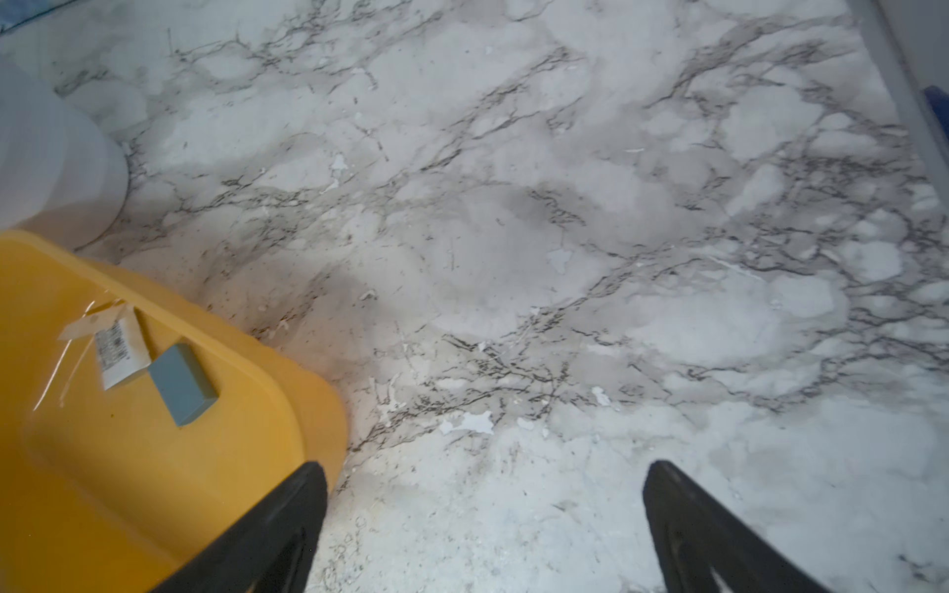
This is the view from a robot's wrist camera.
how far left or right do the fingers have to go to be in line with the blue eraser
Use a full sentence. The lateral move that lines the hand up with the blue eraser is 19.1 cm to the left.
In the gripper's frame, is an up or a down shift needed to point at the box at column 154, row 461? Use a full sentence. To aim directly at the box at column 154, row 461, the end effector must shift, in its own frame, down.
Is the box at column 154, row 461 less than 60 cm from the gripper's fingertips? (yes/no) Yes.
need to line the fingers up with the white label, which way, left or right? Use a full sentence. The white label lies to the gripper's left.
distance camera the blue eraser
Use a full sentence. The photo places the blue eraser at a depth of 21.3 cm.
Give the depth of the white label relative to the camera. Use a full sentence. The distance between the lens and the white label is 22.2 cm.
